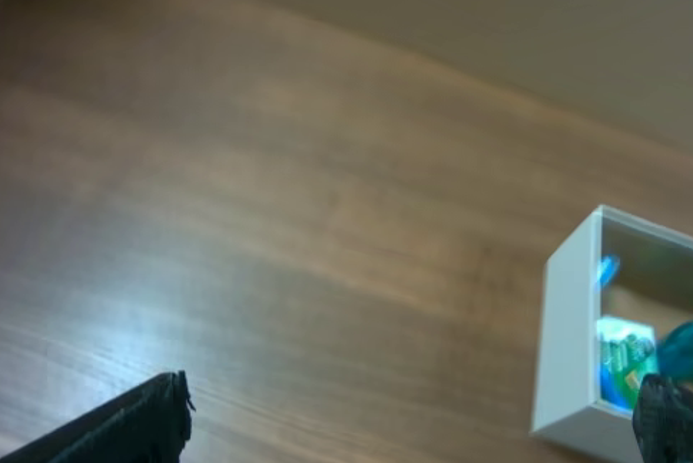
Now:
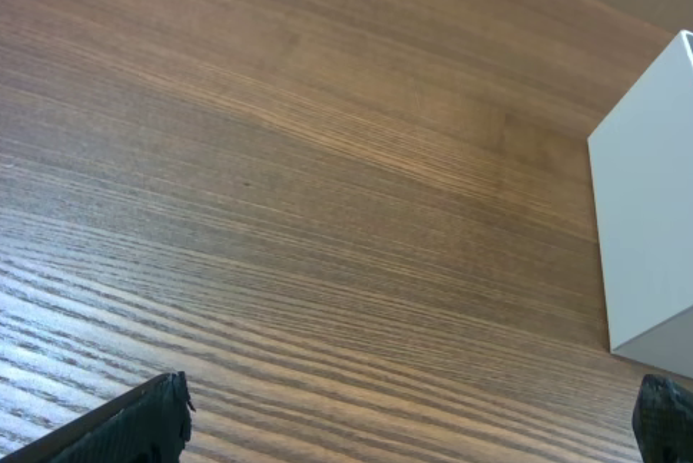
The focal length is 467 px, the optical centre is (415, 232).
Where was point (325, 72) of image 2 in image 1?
[357, 225]
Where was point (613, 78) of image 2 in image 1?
[584, 199]
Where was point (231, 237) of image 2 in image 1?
[293, 356]
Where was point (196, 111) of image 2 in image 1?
[274, 266]
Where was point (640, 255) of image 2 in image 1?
[556, 370]
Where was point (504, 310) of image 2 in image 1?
[461, 403]
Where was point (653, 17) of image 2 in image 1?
[636, 131]
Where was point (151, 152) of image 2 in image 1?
[249, 300]
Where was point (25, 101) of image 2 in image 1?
[181, 270]
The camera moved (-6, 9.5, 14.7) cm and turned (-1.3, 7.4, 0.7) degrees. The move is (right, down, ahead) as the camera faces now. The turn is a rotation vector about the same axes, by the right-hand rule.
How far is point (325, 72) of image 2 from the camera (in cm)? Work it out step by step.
Match in image 1: (357, 225)
Lens distortion: small
With the camera's turn undone = (357, 225) rotated by (1.3, -7.4, -0.7) degrees = (294, 215)
Shift in y = 215 - 72 = 143 px
Pixels from centre = 215 - 232 = -17 px
Depth = (focal length * move down - pixels from centre * move ahead) / shift = (467 * 9.5 - (-17) * 14.7) / 143 = (4436.5 - (-249.9)) / 143 = 4686.4 / 143 = 32.8 cm
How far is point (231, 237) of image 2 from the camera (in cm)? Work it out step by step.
Match in image 1: (293, 356)
Lens distortion: small
With the camera's turn undone = (293, 356) rotated by (1.3, -7.4, -0.7) degrees = (228, 352)
Shift in y = 352 - 237 = 115 px
Pixels from centre = 352 - 232 = 120 px
Depth = (focal length * move down - pixels from centre * move ahead) / shift = (467 * 9.5 - 120 * 14.7) / 115 = (4436.5 - 1764) / 115 = 2672.5 / 115 = 23.2 cm
